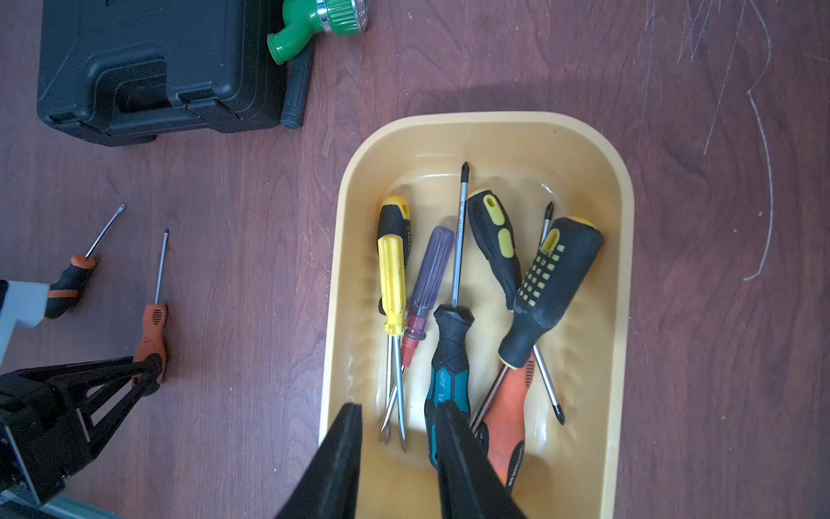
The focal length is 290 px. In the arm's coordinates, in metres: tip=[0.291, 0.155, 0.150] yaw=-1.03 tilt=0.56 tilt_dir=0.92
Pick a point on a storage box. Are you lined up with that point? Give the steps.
Storage box: at (623, 269)
Going straight down, the gripper lands at: (438, 340)
Gap right in the picture ≈ 0.098 m
Gap up in the picture ≈ 0.048 m
Picture right, in the arm's axes = (cos(yaw), sin(yaw)) = (cos(-1.03), sin(-1.03)) = (0.515, -0.857)
Picture up, in the arm's axes = (-sin(yaw), cos(yaw)) = (0.857, 0.515)
Move = gap right × picture right + gap up × picture up = 0.098 × (0.515, -0.857) + 0.048 × (0.857, 0.515) = (0.092, -0.059) m
Target = tip + move = (0.291, 0.155) + (0.092, -0.059) = (0.383, 0.096) m
Length of the move = √(0.092² + (-0.059)²) = 0.109 m
Lined up (within 0.02 m)? 0.109 ≥ 0.02, so no
